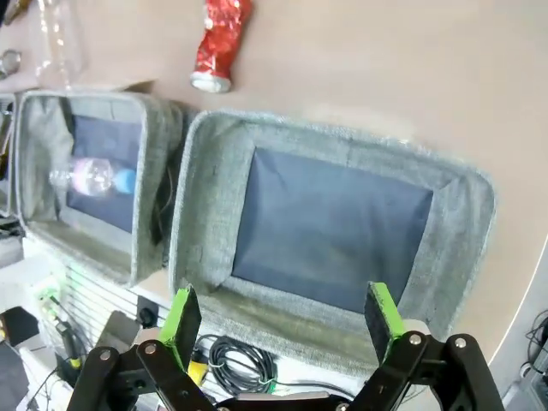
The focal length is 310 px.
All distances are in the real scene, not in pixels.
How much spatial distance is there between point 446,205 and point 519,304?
0.575 feet

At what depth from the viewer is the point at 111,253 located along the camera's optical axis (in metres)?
0.40

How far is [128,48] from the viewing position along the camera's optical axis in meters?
0.39

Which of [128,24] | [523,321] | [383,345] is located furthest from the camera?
[523,321]

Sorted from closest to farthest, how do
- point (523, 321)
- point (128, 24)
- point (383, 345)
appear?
point (383, 345)
point (128, 24)
point (523, 321)

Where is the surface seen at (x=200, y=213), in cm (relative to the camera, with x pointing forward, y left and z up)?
(34.8, 8.4, -0.3)

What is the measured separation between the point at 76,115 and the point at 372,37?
45.1 centimetres

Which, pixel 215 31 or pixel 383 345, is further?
pixel 215 31

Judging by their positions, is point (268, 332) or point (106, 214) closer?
point (268, 332)

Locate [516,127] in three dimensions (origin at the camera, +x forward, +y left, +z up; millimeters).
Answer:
(262, -272, 94)

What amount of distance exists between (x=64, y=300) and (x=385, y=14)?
970 millimetres

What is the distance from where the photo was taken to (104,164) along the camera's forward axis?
41.9 centimetres

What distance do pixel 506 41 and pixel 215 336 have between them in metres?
0.68

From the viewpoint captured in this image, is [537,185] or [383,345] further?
[537,185]

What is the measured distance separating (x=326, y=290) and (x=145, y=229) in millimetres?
216

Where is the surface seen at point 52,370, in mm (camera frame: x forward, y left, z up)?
(718, 715, -514)

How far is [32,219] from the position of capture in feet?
1.34

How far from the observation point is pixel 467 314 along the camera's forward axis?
12.16 inches

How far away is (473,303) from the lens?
0.31 m

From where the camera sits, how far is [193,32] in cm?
35.2

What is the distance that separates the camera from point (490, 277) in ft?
0.97

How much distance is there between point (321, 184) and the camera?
32.7cm

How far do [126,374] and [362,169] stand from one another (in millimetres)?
284
